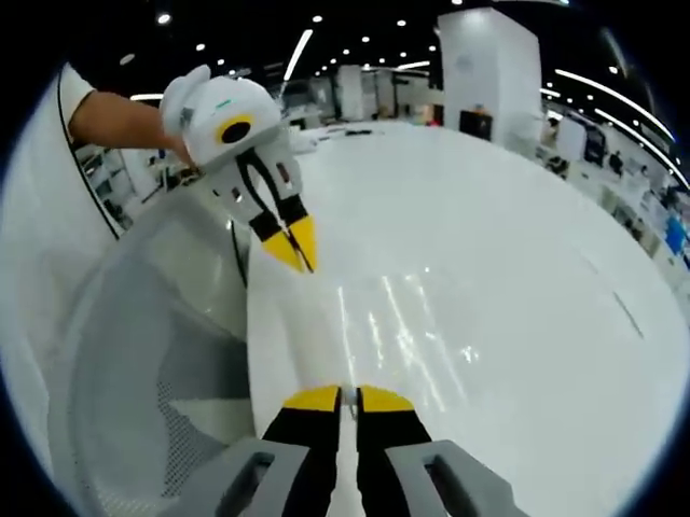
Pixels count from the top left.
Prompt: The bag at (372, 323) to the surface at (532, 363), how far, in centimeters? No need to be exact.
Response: The distance is about 19 cm.

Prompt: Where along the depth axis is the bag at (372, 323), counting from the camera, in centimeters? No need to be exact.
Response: 23 cm from the camera.

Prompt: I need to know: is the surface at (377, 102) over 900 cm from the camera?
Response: No.

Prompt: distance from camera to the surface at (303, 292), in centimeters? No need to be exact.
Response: Depth: 27 cm.

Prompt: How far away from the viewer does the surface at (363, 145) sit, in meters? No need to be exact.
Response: Looks like 0.80 m.

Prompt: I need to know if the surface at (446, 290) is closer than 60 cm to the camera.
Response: Yes.

